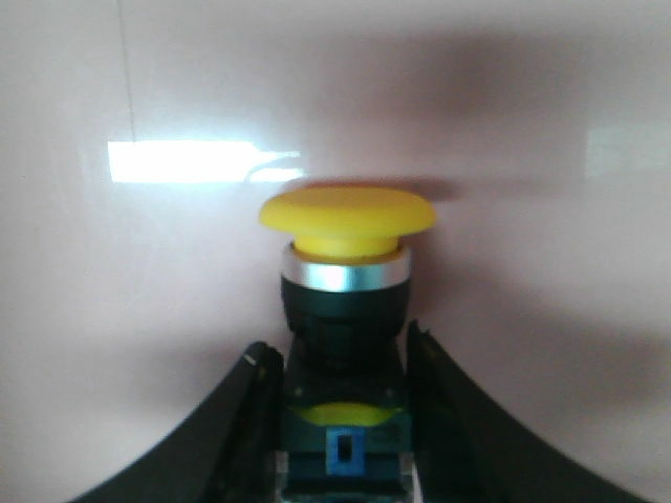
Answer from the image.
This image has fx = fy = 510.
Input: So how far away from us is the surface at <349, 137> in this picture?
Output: I'd estimate 5.2 in.
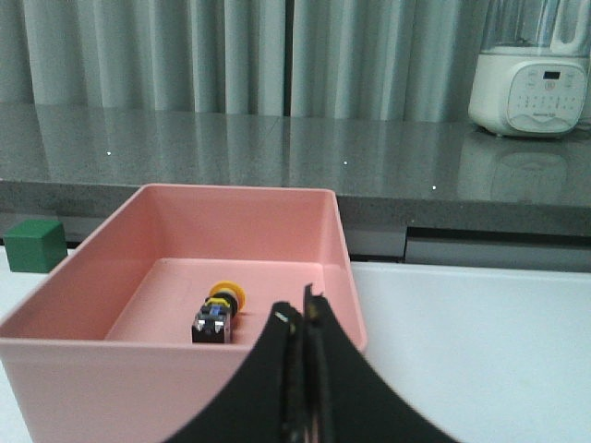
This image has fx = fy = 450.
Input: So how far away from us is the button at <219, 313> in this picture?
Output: I'd estimate 16.6 in.
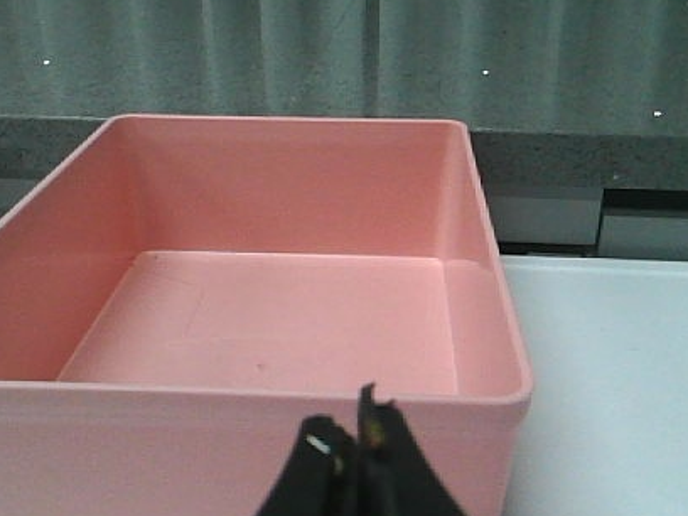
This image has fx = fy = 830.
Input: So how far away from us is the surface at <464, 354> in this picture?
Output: I'd estimate 17.0 in.
